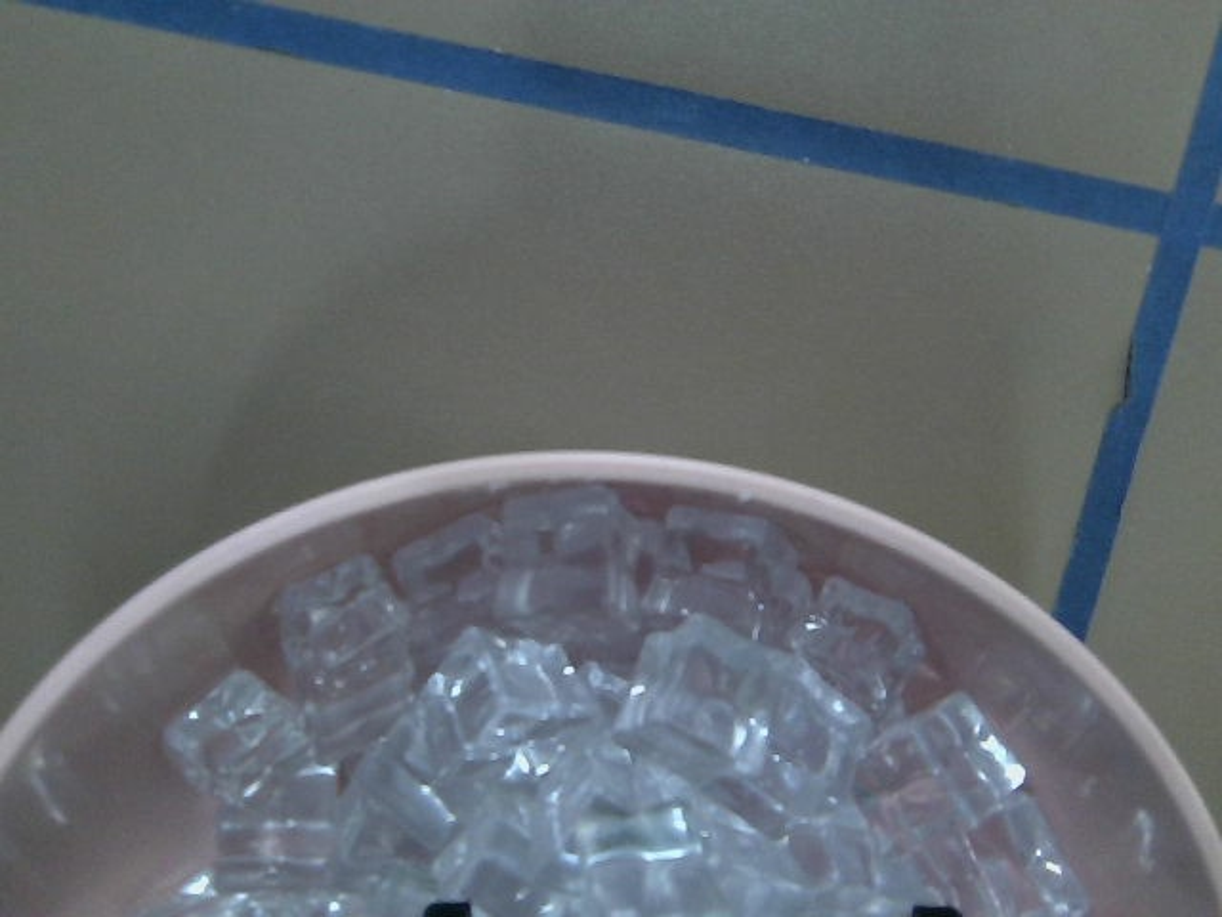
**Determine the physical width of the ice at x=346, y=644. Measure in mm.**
Approximately 23 mm

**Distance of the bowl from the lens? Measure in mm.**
Approximately 156 mm

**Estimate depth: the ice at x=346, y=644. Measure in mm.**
Approximately 169 mm

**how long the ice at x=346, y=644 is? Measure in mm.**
Approximately 34 mm

